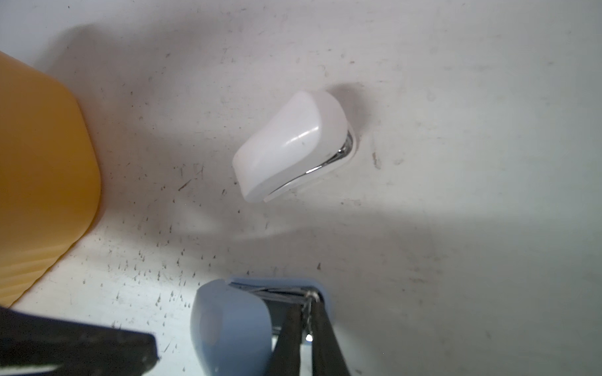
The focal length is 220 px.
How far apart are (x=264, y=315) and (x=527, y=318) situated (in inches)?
4.04

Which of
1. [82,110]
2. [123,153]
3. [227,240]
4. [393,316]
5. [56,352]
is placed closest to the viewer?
[56,352]

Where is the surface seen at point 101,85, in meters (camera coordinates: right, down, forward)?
(-0.163, -0.079, 0.186)

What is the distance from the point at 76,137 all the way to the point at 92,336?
14.7 centimetres

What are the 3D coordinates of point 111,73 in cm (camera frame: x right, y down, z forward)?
(-15.3, -8.7, 18.4)

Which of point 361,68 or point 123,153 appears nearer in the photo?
point 361,68

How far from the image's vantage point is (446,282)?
96mm

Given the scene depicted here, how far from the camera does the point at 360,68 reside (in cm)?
11.7

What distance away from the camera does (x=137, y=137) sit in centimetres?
16.6

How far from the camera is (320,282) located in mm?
113

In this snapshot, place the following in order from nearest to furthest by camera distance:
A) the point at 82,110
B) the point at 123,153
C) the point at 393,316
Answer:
the point at 393,316 < the point at 123,153 < the point at 82,110

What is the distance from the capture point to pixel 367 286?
10.6 cm

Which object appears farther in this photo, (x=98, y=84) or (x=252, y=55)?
(x=98, y=84)

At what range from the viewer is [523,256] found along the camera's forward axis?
88 millimetres

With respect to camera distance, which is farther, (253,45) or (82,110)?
(82,110)

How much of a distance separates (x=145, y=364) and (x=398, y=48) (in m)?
0.163

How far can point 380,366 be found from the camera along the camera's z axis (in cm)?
10.1

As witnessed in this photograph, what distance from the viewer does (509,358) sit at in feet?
0.283

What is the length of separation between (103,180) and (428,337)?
0.749 feet

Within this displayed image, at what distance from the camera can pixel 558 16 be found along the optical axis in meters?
0.093

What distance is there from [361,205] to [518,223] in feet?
0.206

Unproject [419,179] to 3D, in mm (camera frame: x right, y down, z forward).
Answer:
(55, -4, 103)

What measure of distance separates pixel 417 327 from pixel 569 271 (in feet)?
0.198
